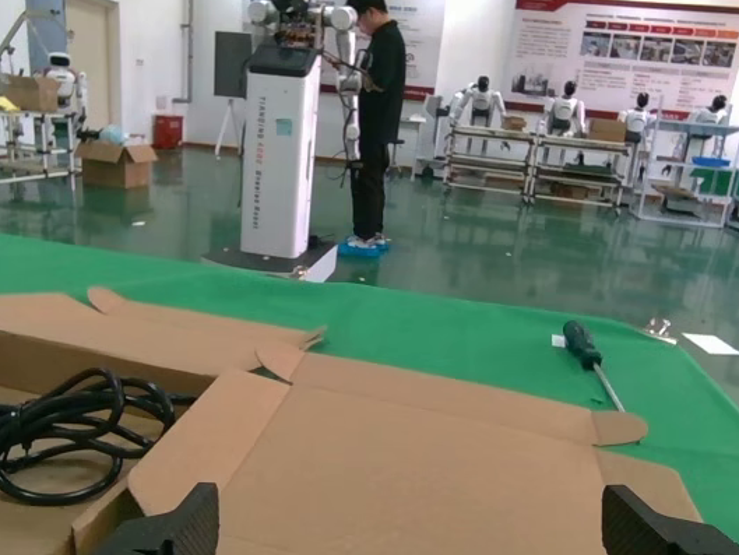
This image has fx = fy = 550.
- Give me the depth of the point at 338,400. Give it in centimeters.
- 41.9 centimeters
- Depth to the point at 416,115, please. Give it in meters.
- 6.291 meters
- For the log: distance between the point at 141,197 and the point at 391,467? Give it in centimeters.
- 479.2 centimeters
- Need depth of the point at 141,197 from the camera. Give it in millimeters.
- 4654 millimeters
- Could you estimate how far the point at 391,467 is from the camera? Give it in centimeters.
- 35.7 centimeters
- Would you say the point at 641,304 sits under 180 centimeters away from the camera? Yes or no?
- no
